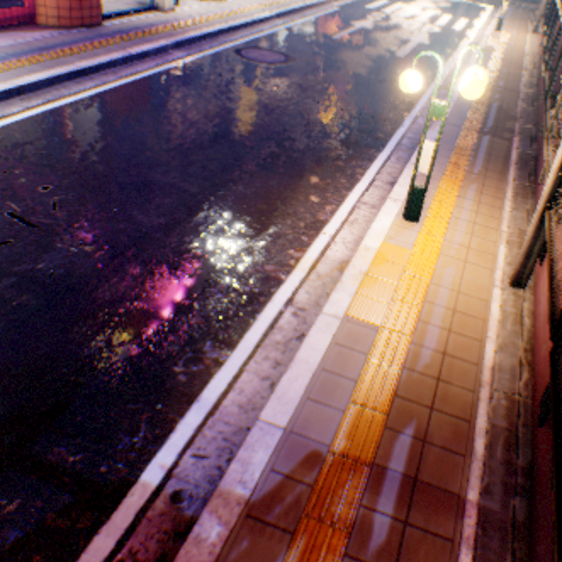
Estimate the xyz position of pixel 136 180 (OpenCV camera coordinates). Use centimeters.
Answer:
(-187, -140, 762)

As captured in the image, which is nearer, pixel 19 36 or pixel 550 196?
pixel 550 196

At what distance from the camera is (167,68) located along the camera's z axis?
37.5 feet

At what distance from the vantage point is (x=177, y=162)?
322 inches

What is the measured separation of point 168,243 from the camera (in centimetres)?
657

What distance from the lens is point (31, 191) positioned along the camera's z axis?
717 cm

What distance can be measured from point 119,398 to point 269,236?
8.90ft

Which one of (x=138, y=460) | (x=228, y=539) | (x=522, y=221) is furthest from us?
(x=522, y=221)

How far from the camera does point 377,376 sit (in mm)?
4911

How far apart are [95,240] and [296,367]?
2.93m

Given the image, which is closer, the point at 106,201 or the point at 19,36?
the point at 106,201

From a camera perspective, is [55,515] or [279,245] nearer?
[55,515]

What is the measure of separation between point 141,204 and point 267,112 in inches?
156

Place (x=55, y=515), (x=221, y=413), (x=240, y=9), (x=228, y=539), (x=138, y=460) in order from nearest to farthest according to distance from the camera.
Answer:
(x=228, y=539)
(x=55, y=515)
(x=138, y=460)
(x=221, y=413)
(x=240, y=9)

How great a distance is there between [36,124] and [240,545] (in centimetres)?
714

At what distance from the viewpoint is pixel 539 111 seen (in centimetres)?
1108

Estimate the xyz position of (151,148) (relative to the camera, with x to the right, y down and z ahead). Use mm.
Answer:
(-1878, -2039, 8422)

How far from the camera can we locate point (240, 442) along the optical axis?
15.0 feet

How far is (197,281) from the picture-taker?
20.0ft

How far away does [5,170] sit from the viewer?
295 inches

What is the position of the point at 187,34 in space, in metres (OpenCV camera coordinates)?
(-2.22, -5.99, 12.98)

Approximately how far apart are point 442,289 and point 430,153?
174 centimetres

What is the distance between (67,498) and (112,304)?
193 centimetres
